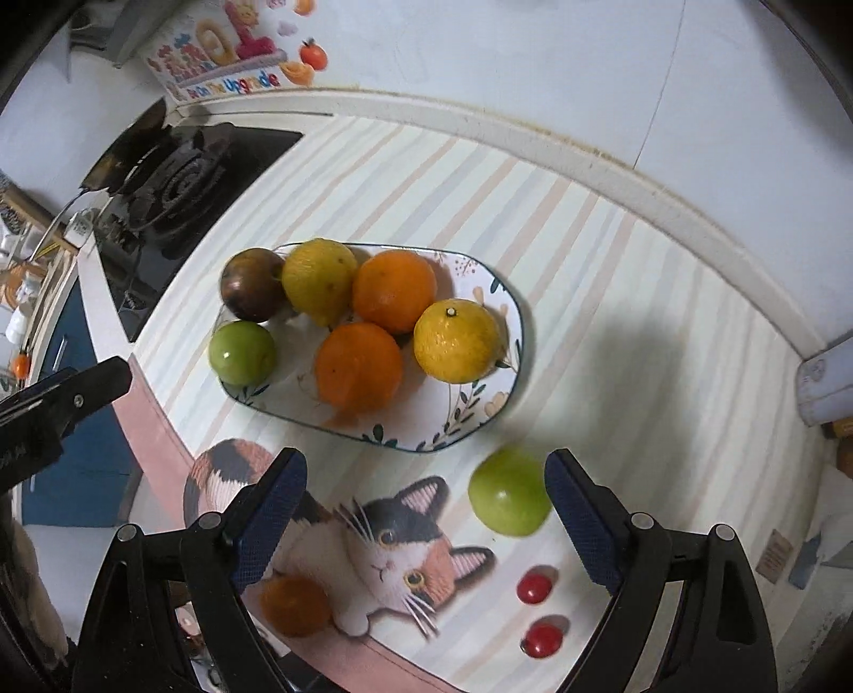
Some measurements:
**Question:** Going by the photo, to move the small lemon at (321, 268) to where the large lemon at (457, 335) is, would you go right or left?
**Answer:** Right.

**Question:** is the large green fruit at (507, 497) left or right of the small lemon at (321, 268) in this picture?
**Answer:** Right.

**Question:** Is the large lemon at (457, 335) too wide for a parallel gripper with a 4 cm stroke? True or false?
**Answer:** True.

